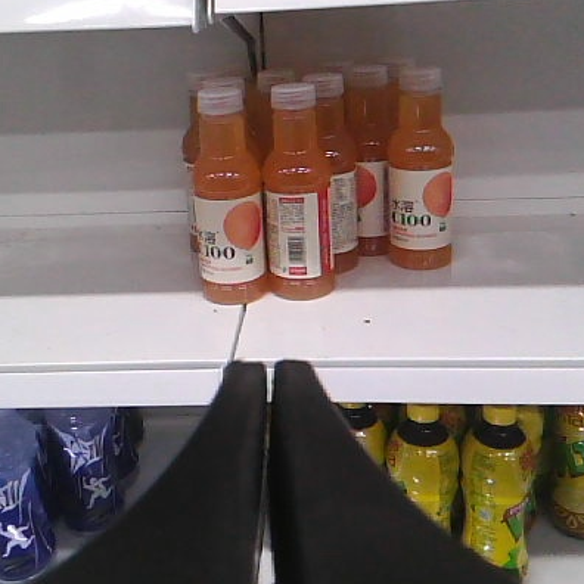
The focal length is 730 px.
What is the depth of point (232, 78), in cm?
68.9
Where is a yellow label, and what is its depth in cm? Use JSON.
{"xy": [496, 475], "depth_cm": 66.7}
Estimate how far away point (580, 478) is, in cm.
74.6
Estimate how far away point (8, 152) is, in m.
0.90
